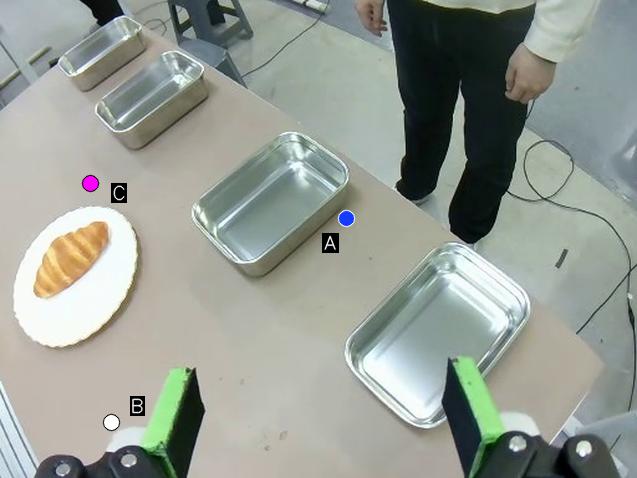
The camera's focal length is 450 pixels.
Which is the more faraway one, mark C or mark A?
Mark C is deeper.
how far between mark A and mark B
Best guess: 39.5 cm.
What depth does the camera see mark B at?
Mark B sits about 47.5 cm away.
